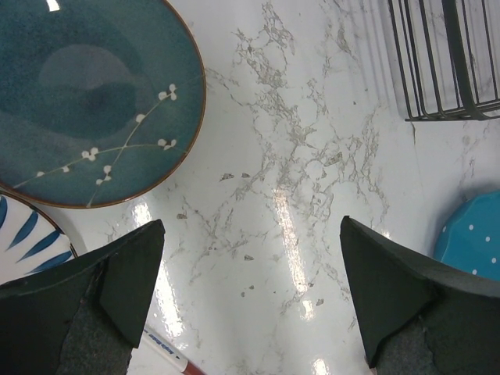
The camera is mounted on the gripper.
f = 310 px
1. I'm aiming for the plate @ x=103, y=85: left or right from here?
left
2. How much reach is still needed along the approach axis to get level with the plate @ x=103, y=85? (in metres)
0.178
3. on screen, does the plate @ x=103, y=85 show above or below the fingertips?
above
